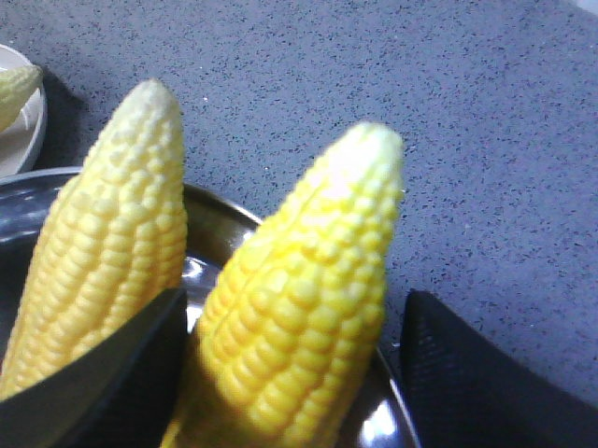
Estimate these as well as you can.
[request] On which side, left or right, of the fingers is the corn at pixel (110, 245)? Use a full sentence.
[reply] To center on the corn at pixel (110, 245), the arm must translate left.
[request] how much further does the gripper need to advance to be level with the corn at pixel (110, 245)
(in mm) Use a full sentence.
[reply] In the pointing direction, the distance still to close between the jaws and the corn at pixel (110, 245) is 15 millimeters.
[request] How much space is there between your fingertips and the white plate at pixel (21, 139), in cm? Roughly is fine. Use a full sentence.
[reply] The white plate at pixel (21, 139) lies roughly 31 centimeters from the fingertips.
